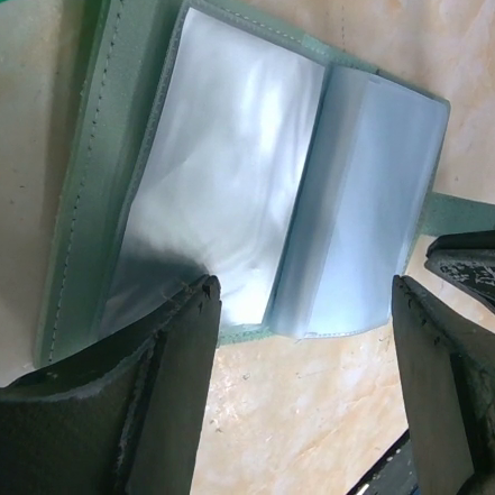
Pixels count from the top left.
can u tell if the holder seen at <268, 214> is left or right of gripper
left

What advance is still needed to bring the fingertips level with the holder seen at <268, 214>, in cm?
about 2.3 centimetres

